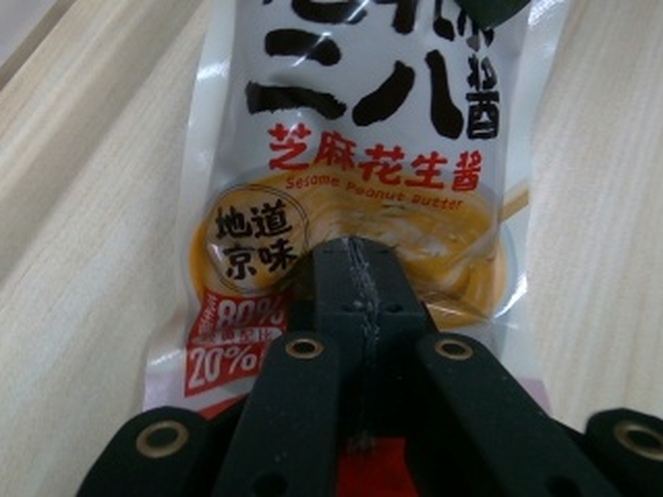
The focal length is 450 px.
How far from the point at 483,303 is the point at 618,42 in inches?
4.43

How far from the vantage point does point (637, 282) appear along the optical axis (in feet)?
0.43

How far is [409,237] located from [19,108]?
107 millimetres

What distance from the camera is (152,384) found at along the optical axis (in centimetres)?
10.5

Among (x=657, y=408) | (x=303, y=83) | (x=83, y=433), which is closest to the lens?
(x=303, y=83)

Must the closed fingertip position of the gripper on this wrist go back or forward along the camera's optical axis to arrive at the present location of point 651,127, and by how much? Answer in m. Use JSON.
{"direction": "forward", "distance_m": 0.031}

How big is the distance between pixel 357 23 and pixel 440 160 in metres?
0.03

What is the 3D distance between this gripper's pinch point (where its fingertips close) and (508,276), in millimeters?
44

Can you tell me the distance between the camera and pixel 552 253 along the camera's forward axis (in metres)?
0.13

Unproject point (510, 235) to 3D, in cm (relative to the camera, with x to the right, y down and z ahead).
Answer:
(5.0, -0.4, 12.7)

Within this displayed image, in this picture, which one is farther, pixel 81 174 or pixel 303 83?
pixel 81 174

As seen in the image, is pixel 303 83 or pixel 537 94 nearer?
pixel 303 83

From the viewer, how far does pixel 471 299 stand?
9.7 centimetres

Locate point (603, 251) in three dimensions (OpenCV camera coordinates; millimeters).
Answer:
(78, 1, 132)

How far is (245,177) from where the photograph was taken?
85mm

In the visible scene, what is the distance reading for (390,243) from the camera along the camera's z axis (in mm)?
92

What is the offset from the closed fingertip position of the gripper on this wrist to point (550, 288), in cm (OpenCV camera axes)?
(5.6, 0.4, 1.3)

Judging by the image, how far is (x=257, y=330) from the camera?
0.09 meters

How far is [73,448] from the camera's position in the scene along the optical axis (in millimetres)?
100

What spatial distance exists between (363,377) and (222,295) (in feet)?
0.10

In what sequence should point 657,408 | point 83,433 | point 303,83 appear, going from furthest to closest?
point 657,408 > point 83,433 > point 303,83

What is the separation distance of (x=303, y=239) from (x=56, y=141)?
0.08 metres

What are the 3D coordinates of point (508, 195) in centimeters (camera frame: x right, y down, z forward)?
(5.0, -1.5, 12.9)

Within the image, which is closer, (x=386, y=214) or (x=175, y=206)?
(x=386, y=214)

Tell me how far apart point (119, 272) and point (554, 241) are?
0.389 ft

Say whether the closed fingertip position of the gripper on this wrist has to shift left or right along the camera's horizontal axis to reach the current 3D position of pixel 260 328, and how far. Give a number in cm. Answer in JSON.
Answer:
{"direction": "left", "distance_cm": 1.8}

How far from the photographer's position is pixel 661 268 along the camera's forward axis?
0.439ft
